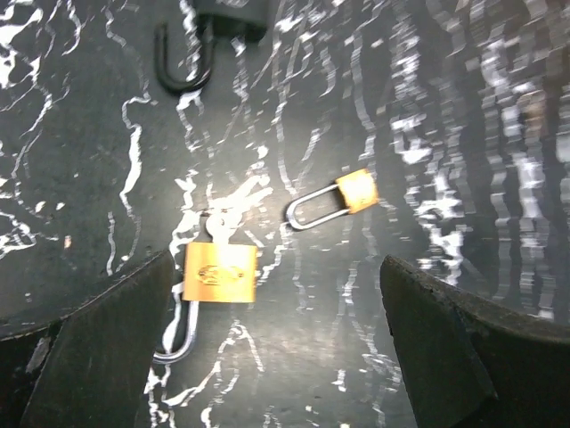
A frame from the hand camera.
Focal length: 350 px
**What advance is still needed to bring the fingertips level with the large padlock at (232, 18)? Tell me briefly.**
Looks like 18.4 cm.

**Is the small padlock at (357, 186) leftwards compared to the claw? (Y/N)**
N

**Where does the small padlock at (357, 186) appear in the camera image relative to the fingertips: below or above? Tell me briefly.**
In the camera image, the small padlock at (357, 186) is above the fingertips.

